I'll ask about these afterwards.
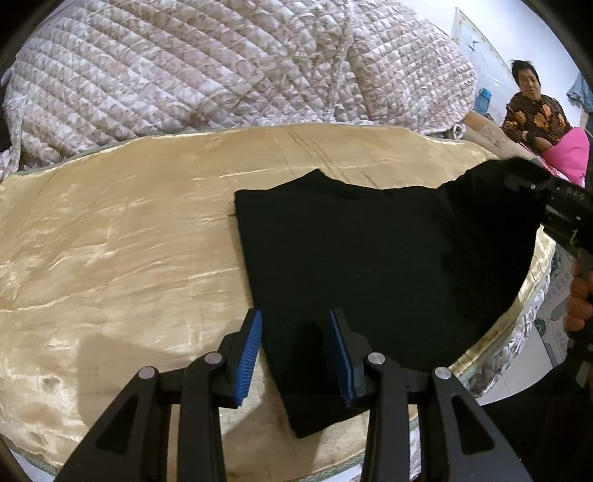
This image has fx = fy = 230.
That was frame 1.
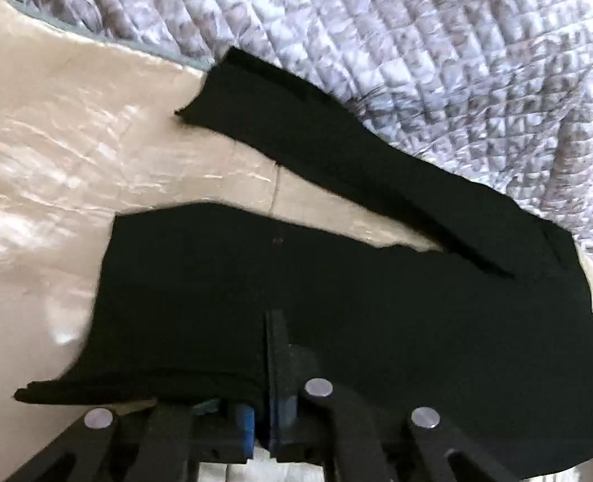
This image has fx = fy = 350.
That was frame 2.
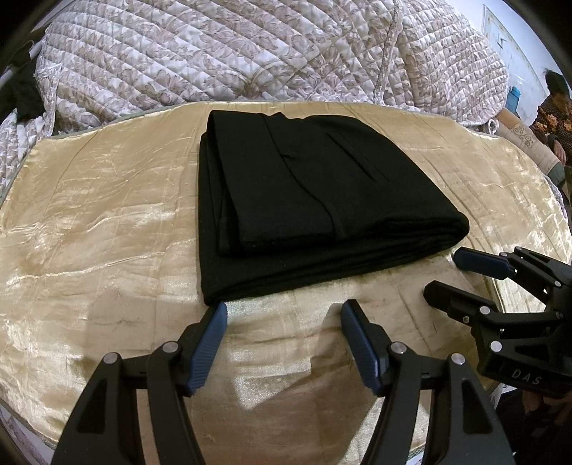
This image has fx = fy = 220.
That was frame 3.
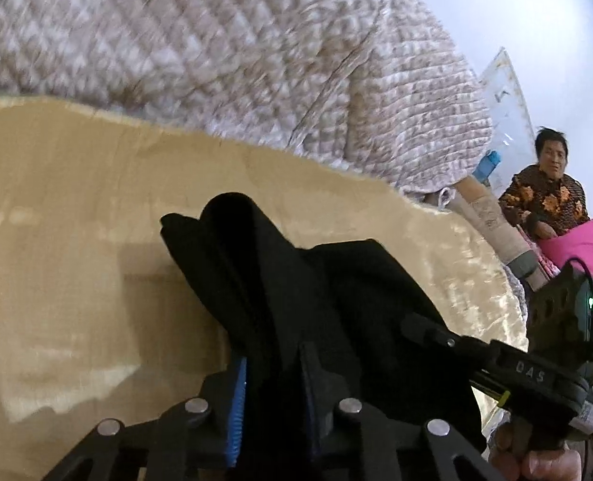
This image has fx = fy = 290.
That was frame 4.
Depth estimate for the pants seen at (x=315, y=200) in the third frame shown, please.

13.0 cm

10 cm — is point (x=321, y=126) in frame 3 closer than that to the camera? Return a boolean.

False

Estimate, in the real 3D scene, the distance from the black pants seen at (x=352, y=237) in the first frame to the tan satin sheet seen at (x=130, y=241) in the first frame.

20.1 cm

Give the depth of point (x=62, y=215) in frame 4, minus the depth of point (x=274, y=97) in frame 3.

-20.5 cm

